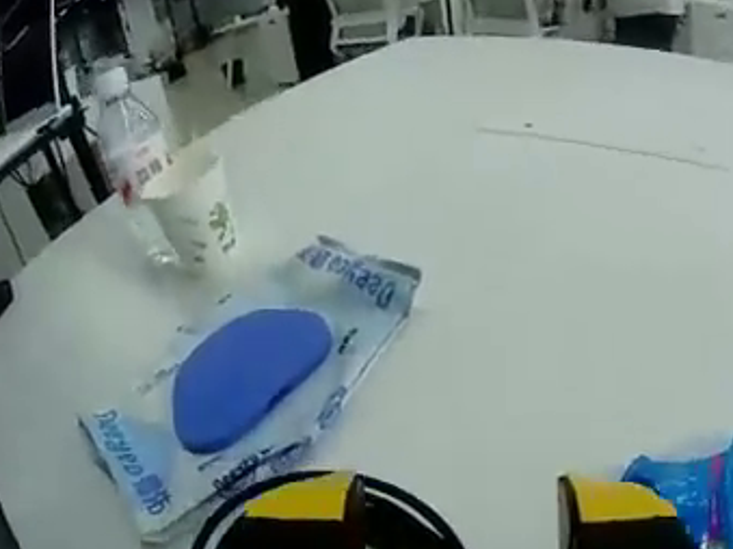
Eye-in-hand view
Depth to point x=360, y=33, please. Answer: 2.784 m
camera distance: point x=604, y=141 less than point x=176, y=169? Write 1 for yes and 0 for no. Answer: 0
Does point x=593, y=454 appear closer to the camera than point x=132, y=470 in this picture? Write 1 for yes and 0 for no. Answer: 1
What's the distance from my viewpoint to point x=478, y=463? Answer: 0.192 m
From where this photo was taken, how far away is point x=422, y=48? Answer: 0.949 m
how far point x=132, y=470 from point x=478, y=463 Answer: 0.184 m
